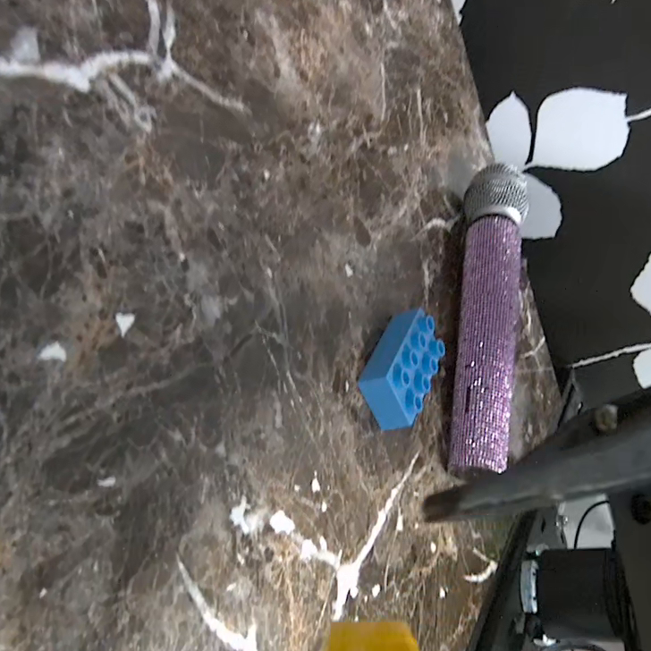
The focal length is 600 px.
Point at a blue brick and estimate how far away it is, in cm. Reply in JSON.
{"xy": [406, 356], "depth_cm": 32.3}
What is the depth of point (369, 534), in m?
0.310
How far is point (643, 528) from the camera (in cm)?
16.1
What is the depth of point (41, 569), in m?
0.170
